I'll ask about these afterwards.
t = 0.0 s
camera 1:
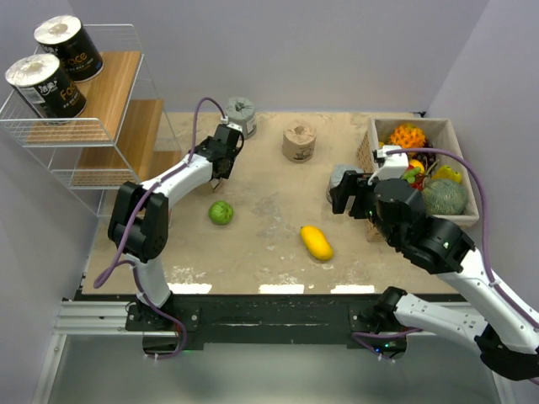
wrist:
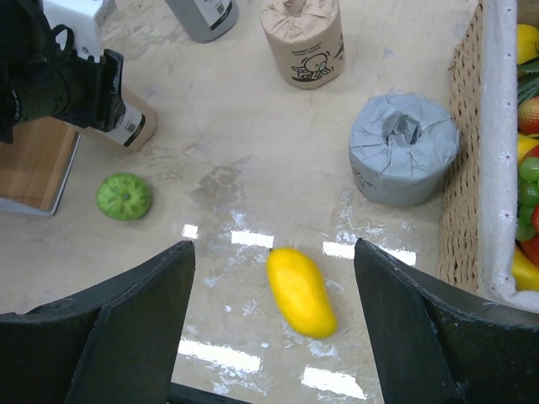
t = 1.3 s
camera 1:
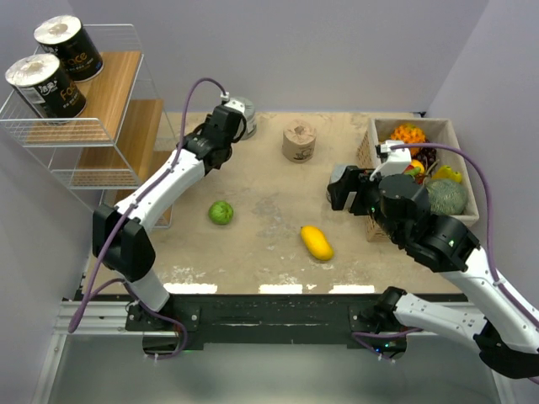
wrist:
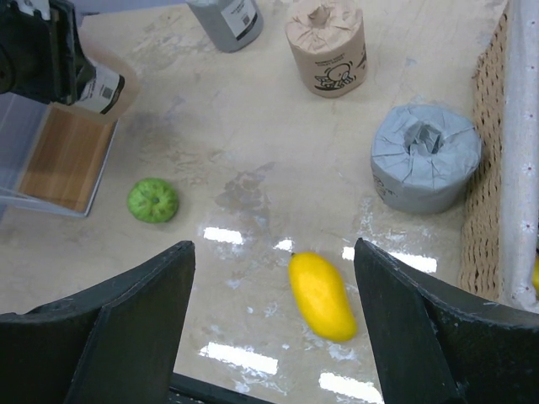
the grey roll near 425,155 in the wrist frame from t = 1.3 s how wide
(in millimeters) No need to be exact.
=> approximately 109 millimeters
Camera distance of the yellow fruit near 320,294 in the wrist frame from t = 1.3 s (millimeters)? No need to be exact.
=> approximately 398 millimeters
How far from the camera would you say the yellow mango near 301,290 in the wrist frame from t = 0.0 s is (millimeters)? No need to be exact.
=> approximately 387 millimeters
